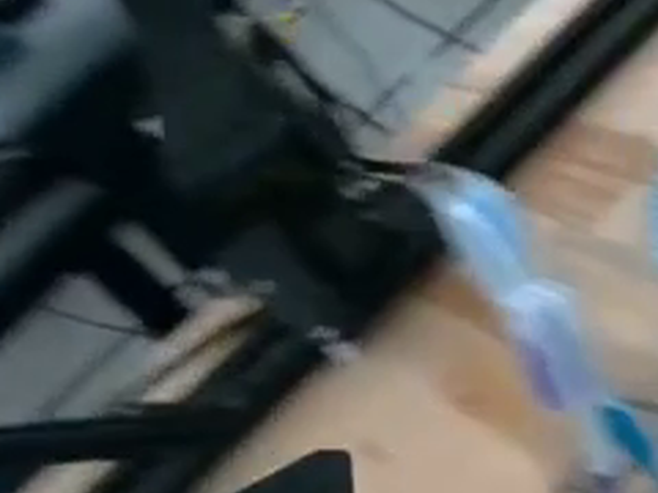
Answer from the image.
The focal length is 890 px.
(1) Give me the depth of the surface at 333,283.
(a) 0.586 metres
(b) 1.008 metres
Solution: (a)
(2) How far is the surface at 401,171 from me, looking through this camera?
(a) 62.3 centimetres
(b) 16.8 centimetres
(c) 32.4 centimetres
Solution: (a)
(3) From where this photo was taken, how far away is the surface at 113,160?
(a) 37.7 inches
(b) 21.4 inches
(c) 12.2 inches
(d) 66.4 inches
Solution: (a)
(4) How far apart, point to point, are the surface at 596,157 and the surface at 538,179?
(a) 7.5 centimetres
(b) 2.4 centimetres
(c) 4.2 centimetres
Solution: (c)
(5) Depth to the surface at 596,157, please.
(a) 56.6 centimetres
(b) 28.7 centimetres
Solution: (a)
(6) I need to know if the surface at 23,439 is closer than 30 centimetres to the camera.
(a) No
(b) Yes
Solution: (a)
